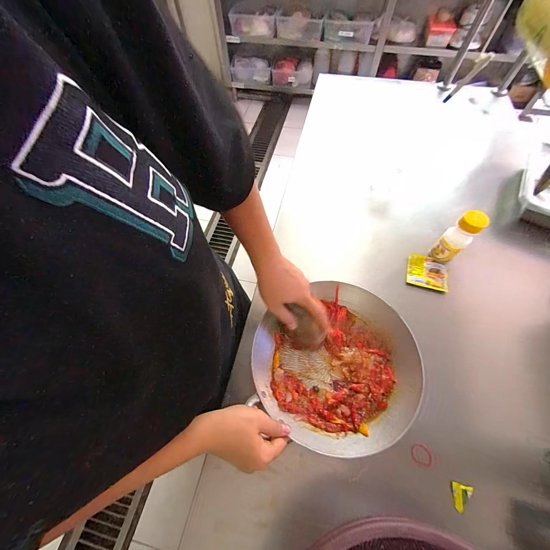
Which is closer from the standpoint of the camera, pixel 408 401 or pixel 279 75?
pixel 408 401

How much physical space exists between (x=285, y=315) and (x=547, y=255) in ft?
2.210

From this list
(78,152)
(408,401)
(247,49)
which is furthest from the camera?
(247,49)

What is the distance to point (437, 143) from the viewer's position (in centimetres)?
98.6

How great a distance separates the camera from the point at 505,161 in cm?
73.6

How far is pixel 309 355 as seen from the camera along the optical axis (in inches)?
18.84

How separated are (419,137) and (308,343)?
105.0cm

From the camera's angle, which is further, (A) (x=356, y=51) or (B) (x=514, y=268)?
(A) (x=356, y=51)

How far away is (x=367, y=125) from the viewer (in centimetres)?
112.0

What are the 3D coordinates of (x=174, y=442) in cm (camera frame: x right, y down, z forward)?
(-12.0, 20.1, 29.6)

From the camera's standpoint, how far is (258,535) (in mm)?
361

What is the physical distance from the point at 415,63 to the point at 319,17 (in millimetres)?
737

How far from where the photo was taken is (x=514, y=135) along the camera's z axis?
0.750m

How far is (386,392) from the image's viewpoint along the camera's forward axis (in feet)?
1.397

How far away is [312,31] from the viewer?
1.710m

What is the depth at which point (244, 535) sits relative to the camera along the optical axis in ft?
1.183

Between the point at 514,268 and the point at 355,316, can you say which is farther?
the point at 514,268

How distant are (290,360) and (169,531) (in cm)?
106.7

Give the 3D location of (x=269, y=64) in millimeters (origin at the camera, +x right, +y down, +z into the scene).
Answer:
(-45, -1634, 1923)

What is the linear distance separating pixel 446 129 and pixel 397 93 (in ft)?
0.773

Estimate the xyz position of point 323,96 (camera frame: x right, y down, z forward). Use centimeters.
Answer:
(21.3, -78.7, 109.0)

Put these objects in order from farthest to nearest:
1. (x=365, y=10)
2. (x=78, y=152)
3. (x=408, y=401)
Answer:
1. (x=365, y=10)
2. (x=408, y=401)
3. (x=78, y=152)

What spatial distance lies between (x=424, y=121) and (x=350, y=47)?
126.8 cm
